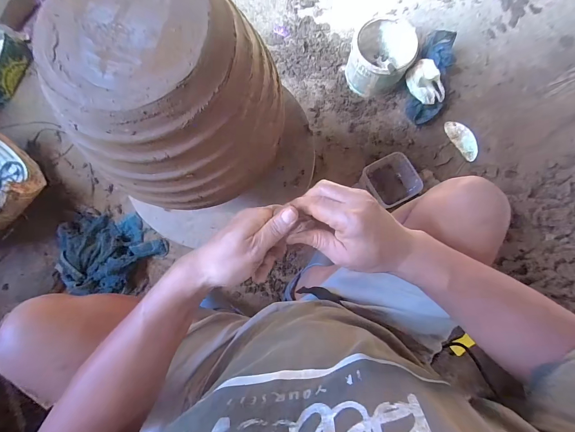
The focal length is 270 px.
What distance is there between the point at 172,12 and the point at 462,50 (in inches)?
39.69

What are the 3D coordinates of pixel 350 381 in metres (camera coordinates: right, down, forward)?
(0.056, 0.148, 0.246)

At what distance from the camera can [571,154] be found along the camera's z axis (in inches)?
31.20

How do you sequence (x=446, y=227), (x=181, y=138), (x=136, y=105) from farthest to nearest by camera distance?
(x=446, y=227), (x=181, y=138), (x=136, y=105)

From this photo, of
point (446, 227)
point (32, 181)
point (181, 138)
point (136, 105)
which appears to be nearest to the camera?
point (136, 105)

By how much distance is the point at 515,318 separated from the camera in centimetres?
28.5

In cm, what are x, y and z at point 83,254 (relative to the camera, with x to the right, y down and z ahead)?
(-56.1, 10.6, 75.5)

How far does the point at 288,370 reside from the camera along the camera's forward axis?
0.284 meters

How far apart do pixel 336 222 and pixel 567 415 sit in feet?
0.778

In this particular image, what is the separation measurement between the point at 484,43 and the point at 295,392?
115.6cm

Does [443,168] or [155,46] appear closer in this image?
[155,46]

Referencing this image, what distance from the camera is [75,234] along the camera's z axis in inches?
30.56

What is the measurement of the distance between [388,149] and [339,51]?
1.194 ft

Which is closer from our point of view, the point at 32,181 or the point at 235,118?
the point at 235,118

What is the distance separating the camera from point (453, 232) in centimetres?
43.2

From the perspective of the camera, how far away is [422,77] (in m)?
0.754

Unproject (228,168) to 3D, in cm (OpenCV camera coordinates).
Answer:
(-7.2, -5.7, 33.4)

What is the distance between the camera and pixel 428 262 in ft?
0.969

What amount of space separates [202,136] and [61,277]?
29.27 inches

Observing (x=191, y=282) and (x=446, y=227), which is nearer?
(x=191, y=282)

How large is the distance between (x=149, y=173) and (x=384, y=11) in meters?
1.008

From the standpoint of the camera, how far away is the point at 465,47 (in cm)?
90.6

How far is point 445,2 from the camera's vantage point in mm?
897
